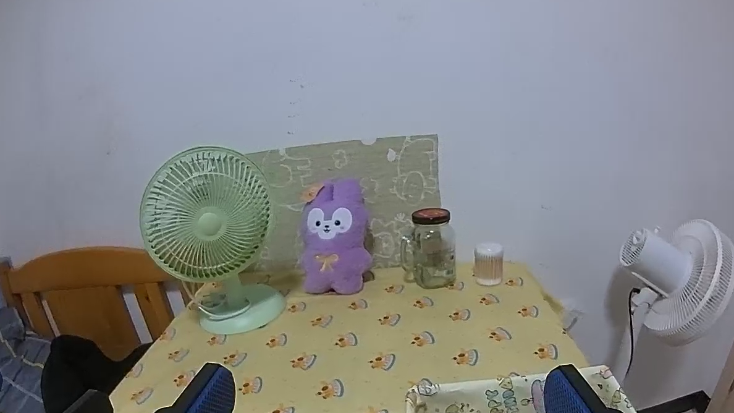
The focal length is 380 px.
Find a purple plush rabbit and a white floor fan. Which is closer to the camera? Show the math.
Purple plush rabbit: at (334, 240), depth: about 70.8 cm
White floor fan: at (682, 280), depth: about 62.2 cm
Compare the depths: 62.2 < 70.8
Closer: white floor fan
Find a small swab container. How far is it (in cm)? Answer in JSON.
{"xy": [489, 263], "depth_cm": 69.9}
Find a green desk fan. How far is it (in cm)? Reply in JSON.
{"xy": [212, 230], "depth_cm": 51.4}
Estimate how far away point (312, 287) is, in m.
0.739
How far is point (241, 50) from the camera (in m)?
0.664
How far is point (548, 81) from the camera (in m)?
0.684
